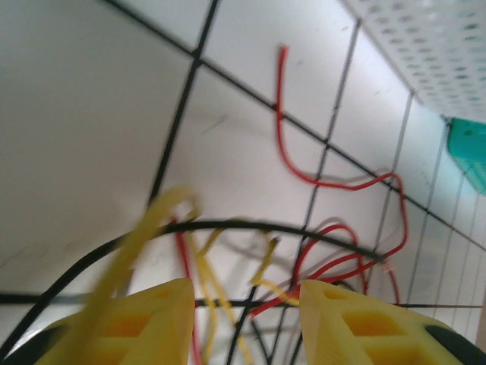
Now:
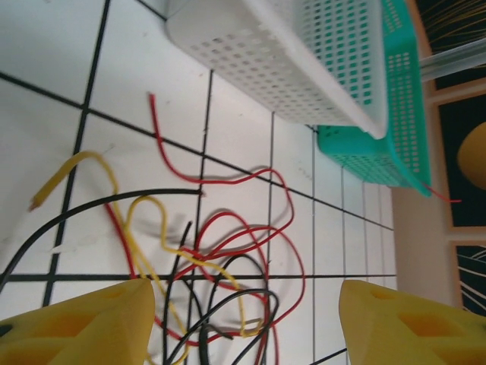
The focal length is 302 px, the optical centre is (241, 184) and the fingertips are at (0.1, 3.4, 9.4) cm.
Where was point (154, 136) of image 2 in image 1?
[274, 109]
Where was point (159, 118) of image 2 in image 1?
[286, 84]
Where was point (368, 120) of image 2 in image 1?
out of view
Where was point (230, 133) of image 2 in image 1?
[361, 117]
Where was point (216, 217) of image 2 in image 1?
[326, 230]
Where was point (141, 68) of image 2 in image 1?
[277, 5]
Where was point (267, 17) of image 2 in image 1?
out of view
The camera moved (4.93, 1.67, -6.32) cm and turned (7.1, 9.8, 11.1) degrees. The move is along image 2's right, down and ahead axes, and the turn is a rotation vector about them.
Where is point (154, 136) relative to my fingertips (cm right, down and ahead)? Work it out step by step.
In image 1: (274, 109)
Lens distortion: small
With the camera's turn undone = (274, 109) rotated by (-7.1, -9.8, -11.1) degrees = (211, 148)
Shift in x = 211 - 154 = 57 px
Pixels from centre = 211 - 241 = -30 px
Depth = (focal length · move right - pixels from centre · move ahead) / shift = (302 · 4.93 - (-30) · (-6.32)) / 57 = (1488.86 - 189.6) / 57 = 1299.26 / 57 = 22.8 cm
Right of the camera = (x - centre x) · depth / focal length = (154 - 241) · 22.8 / 302 = -6.6 cm
Down from the camera = (y - centre y) · depth / focal length = (136 - 184) · 22.8 / 302 = -3.6 cm
From the fingertips = (right, down, depth) - fingertips = (-6.6, -3.6, 22.8) - (0.1, 3.4, 9.4) = (-6.7, -7.0, 13.4) cm
If I closed now, would that point be between the fingertips? no
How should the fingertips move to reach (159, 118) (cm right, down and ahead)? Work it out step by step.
In image 1: (286, 84)
Lens distortion: small
With the camera's turn undone = (286, 84) rotated by (-7.1, -9.8, -11.1) degrees = (218, 123)
Shift in x = 218 - 159 = 59 px
Pixels from centre = 218 - 241 = -23 px
Depth = (focal length · move right - pixels from centre · move ahead) / shift = (302 · 4.93 - (-23) · (-6.32)) / 59 = (1488.86 - 145.36) / 59 = 1343.5 / 59 = 22.8 cm
Right of the camera = (x - centre x) · depth / focal length = (159 - 241) · 22.8 / 302 = -6.2 cm
Down from the camera = (y - centre y) · depth / focal length = (118 - 184) · 22.8 / 302 = -5.0 cm
From the fingertips = (right, down, depth) - fingertips = (-6.2, -5.0, 22.8) - (0.1, 3.4, 9.4) = (-6.3, -8.4, 13.4) cm
If I closed now, would that point be between the fingertips? no
